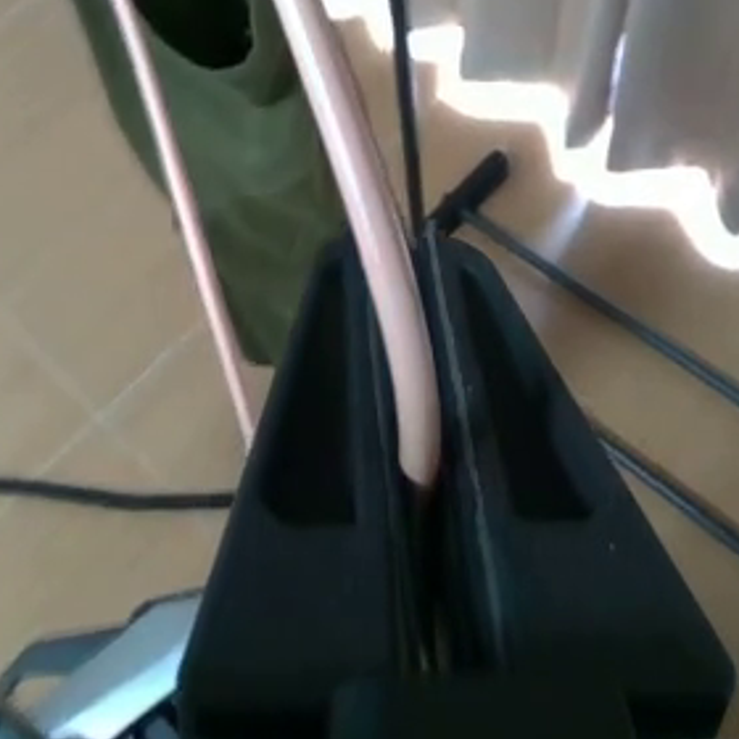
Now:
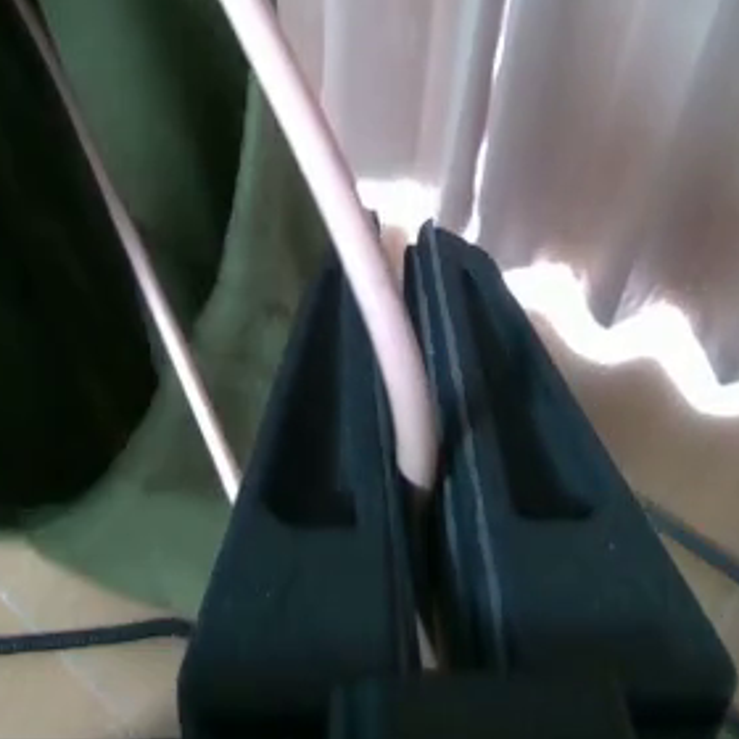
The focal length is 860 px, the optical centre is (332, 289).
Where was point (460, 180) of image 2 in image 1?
[597, 75]
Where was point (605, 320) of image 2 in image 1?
[735, 227]
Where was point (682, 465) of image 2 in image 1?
out of view
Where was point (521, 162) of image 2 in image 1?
[658, 57]
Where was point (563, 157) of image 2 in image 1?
[703, 49]
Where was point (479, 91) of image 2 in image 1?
out of view
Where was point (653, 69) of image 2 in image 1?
out of view
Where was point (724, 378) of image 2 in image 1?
out of view
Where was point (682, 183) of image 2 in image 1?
out of view
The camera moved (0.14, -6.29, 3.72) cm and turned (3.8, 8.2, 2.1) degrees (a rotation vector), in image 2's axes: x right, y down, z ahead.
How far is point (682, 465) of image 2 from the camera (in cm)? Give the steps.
Match in image 1: out of view, so can't triangulate
Depth by eye ≈ 105.8 cm
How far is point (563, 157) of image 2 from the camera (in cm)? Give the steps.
Match in image 1: (703, 49)
Lens distortion: small
With the camera's turn undone = (703, 49) rotated by (-3.8, -8.2, -2.1) degrees = (553, 109)
Parallax in y = 109 - 157 = -48 px
Pixels from centre = 109 - 289 = -180 px
Depth = (focal length * move down - pixels from centre * move ahead) / parallax = (860 * (-6.29) - (-180) * 3.72) / (-48) = (-5409.4 - (-669.6)) / (-48) = -4739.8 / (-48) = 98.7 cm
